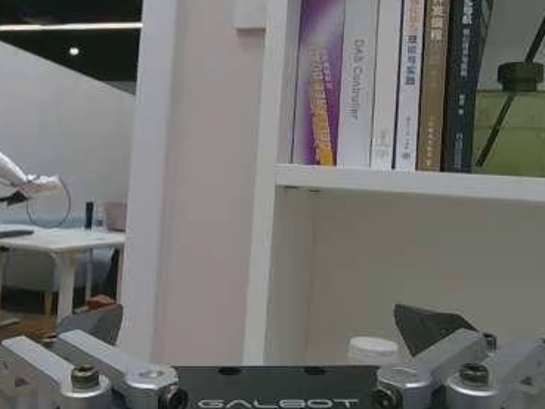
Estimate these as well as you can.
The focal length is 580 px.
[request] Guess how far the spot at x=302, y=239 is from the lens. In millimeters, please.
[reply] 644 millimeters
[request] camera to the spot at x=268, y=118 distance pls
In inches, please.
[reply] 19.8 inches
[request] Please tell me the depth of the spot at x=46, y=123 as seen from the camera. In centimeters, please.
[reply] 508.6 centimeters
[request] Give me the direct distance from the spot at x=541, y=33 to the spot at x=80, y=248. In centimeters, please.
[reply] 286.1 centimeters
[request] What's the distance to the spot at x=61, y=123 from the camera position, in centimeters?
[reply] 526.5 centimeters
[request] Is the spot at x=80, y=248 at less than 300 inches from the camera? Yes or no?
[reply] yes
